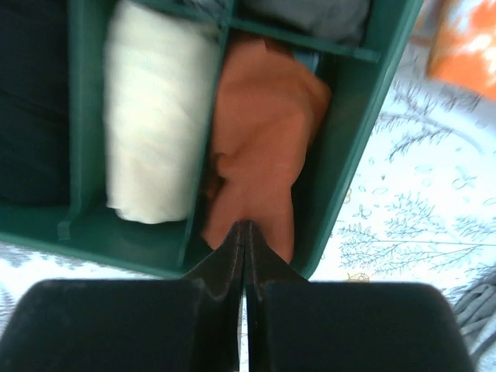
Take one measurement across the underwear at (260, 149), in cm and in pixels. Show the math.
Actual span ≈ 4.4 cm
Endpoints: (212, 138), (303, 159)
Apparent span = √((303 - 212)² + (159 - 138)²) = 93 px
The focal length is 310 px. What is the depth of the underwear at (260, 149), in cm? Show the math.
Depth = focal length · actual span / apparent span = 310 · 4.4 / 93 = 14.7 cm
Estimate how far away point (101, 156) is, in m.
0.16
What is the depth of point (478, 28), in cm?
12.3
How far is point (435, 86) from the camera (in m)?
0.19
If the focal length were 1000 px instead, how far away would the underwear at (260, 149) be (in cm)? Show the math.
Depth = focal length · actual span / apparent span = 1000 · 4.4 / 93 = 47.3 cm
